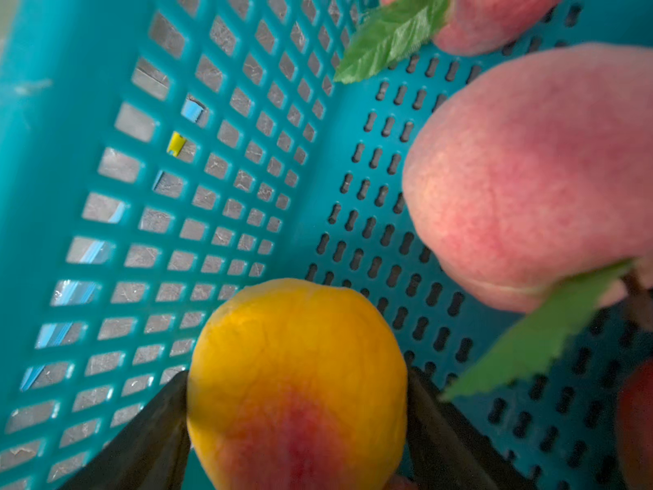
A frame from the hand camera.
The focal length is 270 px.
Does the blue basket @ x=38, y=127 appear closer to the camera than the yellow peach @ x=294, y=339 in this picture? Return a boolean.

true

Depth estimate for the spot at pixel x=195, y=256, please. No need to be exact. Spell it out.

ninety-four millimetres

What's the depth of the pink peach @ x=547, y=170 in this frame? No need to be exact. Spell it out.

sixty millimetres

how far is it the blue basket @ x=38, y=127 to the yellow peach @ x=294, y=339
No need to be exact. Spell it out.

seventy-three millimetres

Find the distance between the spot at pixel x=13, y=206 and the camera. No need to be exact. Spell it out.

forty-nine millimetres

